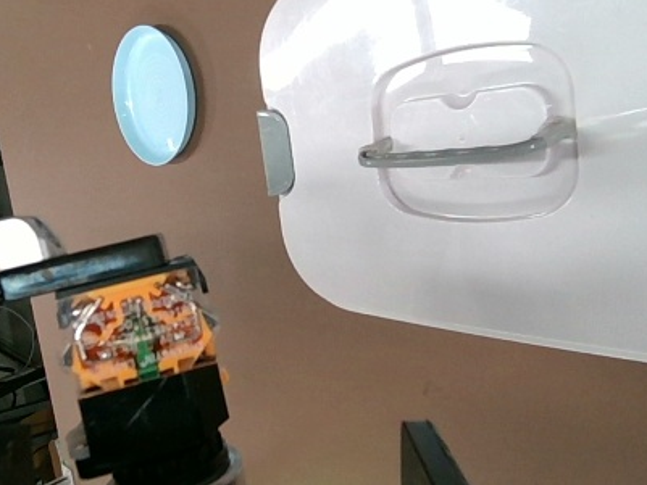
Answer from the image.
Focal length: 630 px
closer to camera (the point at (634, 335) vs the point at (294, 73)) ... point at (634, 335)
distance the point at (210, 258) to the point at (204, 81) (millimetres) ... 234
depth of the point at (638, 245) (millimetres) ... 313
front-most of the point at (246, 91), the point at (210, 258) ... point at (246, 91)
